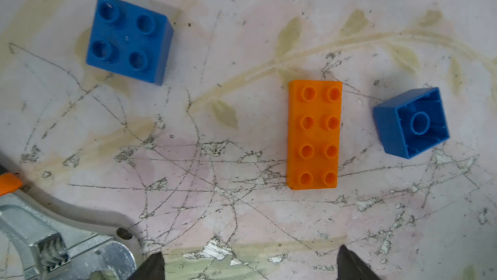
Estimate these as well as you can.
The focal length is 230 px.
**Locate the blue square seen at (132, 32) relative to the gripper fingertips. Express the answer as x, y, z in m on the camera axes x right, y down, z forward.**
-0.057, -0.097, 0.013

